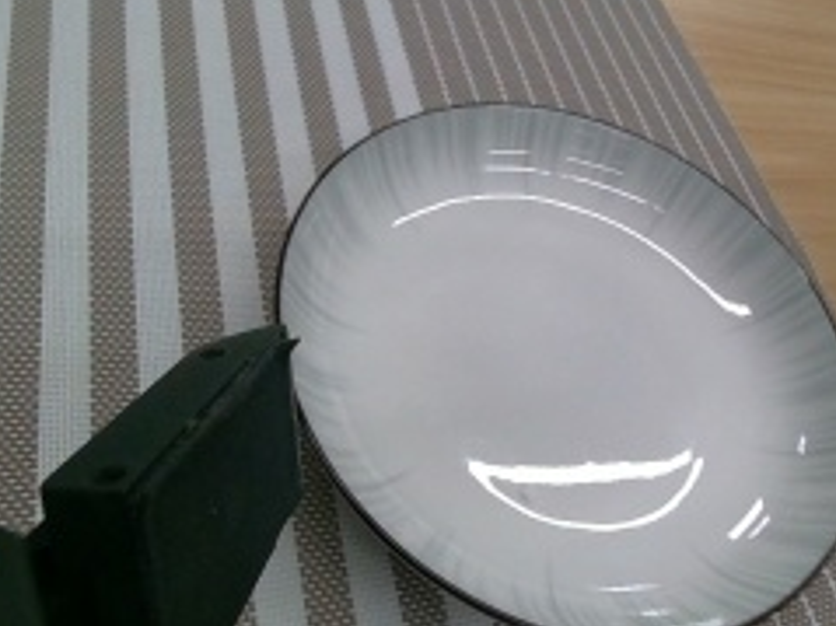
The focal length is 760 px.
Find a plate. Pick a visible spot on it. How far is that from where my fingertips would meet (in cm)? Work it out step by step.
Where the fingertips would meet: pixel (593, 375), depth ~ 11.4 cm
Plate: pixel (571, 368), depth ~ 24.5 cm
Forward = object depth - fingertip depth = 24.5 - 11.4 = 13.1 cm
Right of the fingertips ~ 0.4 cm
Down from the fingertips ~ 0.6 cm
Total distance = sqrt(forward**2 + right**2 + down**2) = sqrt(13.1**2 + 0.4**2 + 0.6**2) = 13.1 cm
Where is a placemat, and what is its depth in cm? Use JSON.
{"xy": [190, 50], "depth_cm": 26.8}
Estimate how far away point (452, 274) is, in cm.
24.9
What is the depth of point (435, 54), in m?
0.311
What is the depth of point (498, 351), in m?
0.240
